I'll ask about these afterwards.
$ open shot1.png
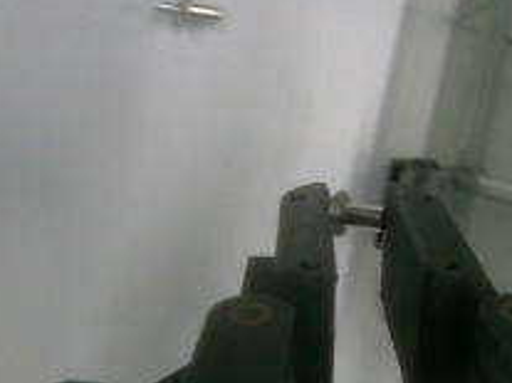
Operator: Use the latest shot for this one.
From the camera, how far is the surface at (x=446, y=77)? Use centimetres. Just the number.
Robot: 15
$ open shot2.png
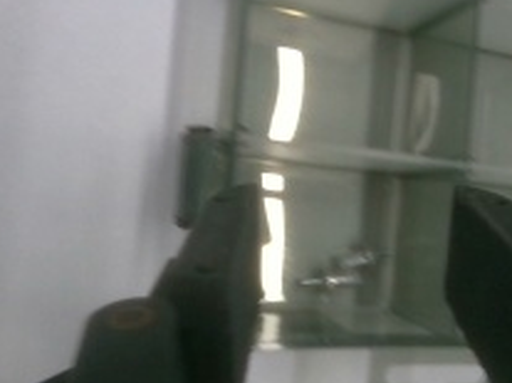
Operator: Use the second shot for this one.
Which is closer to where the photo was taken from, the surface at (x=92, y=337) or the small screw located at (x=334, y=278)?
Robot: surface at (x=92, y=337)
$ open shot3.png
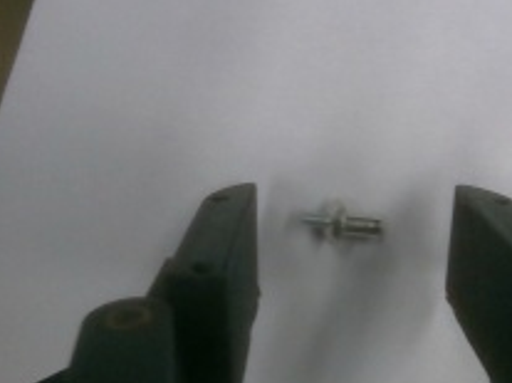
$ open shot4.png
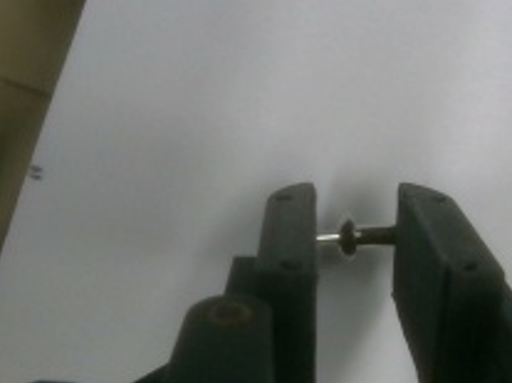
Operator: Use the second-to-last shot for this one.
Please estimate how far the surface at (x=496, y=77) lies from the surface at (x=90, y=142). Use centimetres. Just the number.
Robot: 9
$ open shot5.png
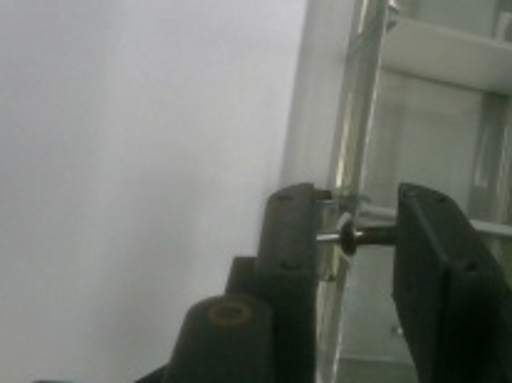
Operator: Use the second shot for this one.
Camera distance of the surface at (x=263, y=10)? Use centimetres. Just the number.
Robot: 16
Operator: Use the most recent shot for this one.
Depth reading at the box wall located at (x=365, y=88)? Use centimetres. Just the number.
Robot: 13
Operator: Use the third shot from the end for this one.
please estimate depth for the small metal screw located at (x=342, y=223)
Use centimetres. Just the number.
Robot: 11
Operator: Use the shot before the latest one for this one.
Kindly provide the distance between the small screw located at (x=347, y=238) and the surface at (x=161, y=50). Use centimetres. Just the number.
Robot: 6
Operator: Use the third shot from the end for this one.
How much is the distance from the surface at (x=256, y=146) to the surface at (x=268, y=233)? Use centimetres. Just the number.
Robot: 2
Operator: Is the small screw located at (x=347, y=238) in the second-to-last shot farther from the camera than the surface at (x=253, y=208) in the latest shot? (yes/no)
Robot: No.
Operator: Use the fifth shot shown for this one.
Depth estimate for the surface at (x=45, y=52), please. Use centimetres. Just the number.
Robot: 16
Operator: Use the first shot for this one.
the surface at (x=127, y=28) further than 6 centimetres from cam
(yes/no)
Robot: Yes.
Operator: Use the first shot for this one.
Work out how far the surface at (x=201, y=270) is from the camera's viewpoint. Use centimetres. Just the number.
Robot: 16
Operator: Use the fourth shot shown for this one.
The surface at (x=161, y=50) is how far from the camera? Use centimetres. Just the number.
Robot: 11
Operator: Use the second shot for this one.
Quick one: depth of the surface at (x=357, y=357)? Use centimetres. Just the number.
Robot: 17
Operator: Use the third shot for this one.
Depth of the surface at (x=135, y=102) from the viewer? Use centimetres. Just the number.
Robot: 11
